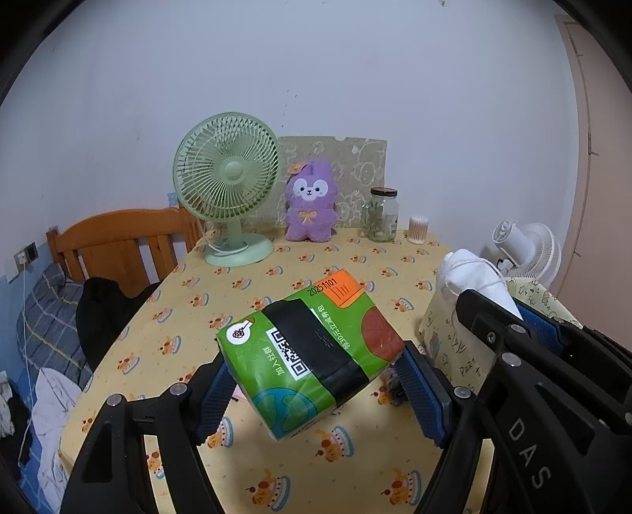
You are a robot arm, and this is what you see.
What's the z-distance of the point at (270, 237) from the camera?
~26.5 inches
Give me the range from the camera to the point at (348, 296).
~4.6 inches
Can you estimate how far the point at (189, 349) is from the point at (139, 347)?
~3.7 inches
